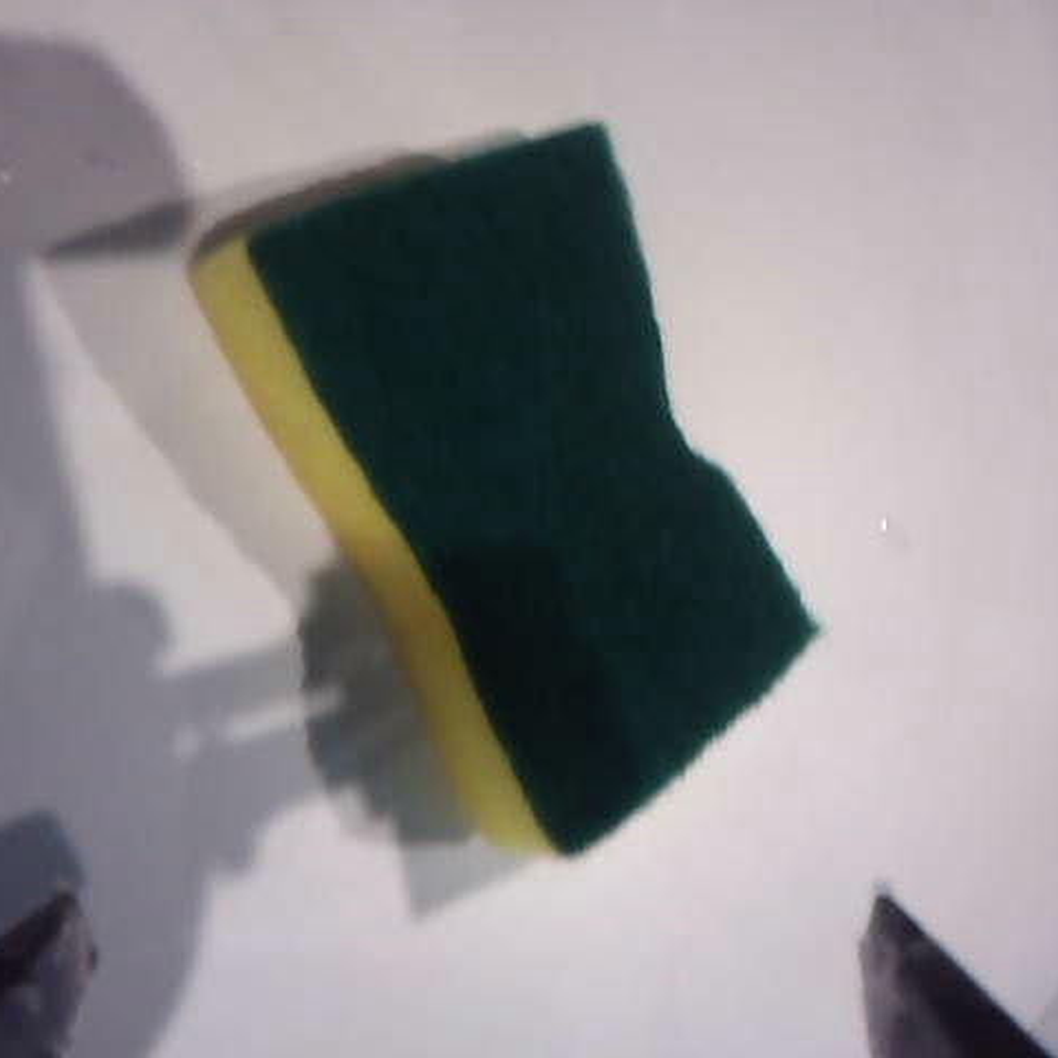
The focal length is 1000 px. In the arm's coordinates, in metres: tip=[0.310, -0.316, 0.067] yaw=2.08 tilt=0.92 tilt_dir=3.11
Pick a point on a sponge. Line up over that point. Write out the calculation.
Sponge: pixel (441, 331)
Going straight down, the gripper lands at: (250, 870)
Offset right in the image ≈ 0.014 m
Offset up in the image ≈ 0.082 m
Image right, in the arm's axes = (cos(yaw), sin(yaw)) = (cos(2.08), sin(2.08)) = (-0.487, 0.873)
Image up, in the arm's axes = (-sin(yaw), cos(yaw)) = (-0.873, -0.487)
Move = offset right * image right + offset up * image up = 0.014 * (-0.487, 0.873) + 0.082 * (-0.873, -0.487) = (-0.078, -0.028) m
New position = tip + move = (0.310, -0.316) + (-0.078, -0.028) = (0.232, -0.344) m
Length of the move = sqrt((-0.078)^2 + (-0.028)^2) = 0.083 m
Lined up before the move (within 0.02 m)? 0.083 >= 0.02, so no
